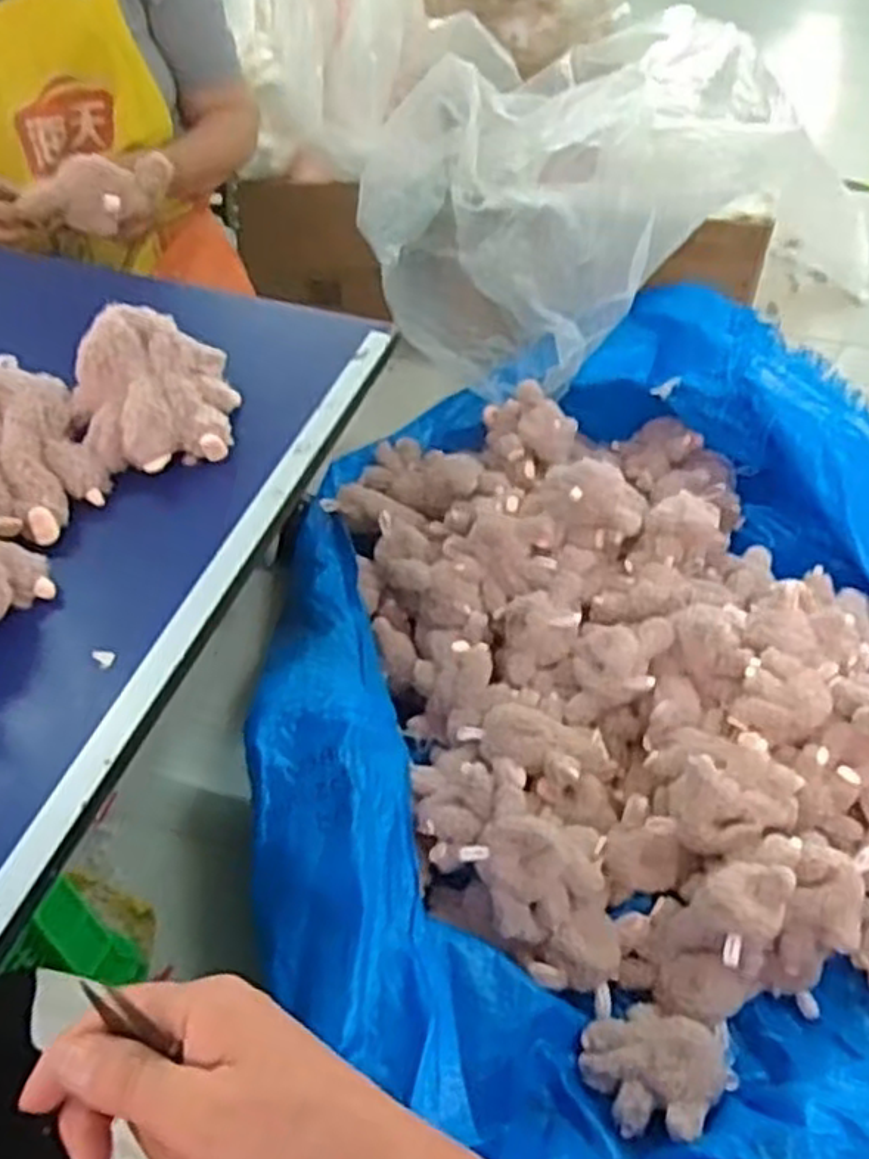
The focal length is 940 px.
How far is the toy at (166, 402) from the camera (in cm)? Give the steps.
Edges: (148, 308), (148, 474)
Physical span ≈ 11.5 cm
Span in the image = 474 − 308 = 166 px
Depth = focal length × physical span ÷ span in the image = 940 × 11.5 ÷ 166 = 65.1 cm
